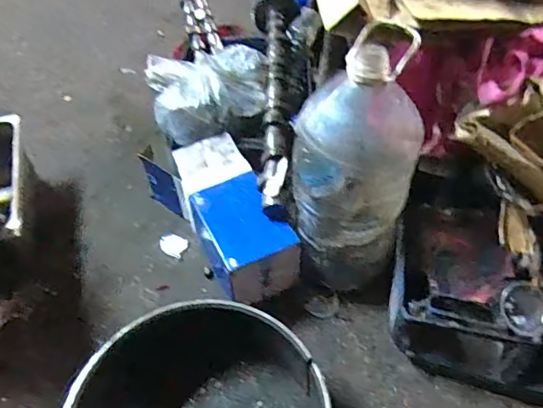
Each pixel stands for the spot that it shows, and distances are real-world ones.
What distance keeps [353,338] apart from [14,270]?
0.679m

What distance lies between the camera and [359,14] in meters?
0.649

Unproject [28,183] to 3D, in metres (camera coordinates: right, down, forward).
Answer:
(-0.496, -0.042, 1.019)

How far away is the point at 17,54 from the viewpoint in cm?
143.4

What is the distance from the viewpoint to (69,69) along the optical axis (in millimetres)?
1313

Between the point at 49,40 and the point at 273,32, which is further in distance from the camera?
the point at 49,40

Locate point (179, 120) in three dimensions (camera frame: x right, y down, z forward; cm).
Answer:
(-16.2, -14.6, 88.3)

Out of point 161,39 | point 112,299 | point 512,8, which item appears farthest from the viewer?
point 161,39

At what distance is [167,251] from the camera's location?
92.5 cm

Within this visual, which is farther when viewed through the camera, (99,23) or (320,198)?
(99,23)

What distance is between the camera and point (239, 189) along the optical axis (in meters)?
0.887

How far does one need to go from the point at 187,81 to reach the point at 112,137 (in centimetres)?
34.3

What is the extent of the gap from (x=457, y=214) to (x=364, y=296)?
202 millimetres

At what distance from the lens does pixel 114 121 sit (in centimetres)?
121.8

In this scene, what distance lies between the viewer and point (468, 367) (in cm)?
71.4

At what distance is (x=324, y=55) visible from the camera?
36.91 inches

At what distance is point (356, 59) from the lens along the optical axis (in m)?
0.618

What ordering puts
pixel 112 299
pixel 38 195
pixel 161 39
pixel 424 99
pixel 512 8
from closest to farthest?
pixel 512 8 < pixel 424 99 < pixel 112 299 < pixel 38 195 < pixel 161 39

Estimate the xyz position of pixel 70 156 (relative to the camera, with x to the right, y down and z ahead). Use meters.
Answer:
(-0.445, -0.105, 1.109)

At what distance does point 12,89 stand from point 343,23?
1.088 meters

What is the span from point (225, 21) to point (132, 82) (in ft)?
1.067

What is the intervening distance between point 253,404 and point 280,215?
28.8cm

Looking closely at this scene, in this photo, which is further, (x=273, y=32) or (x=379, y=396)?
(x=273, y=32)
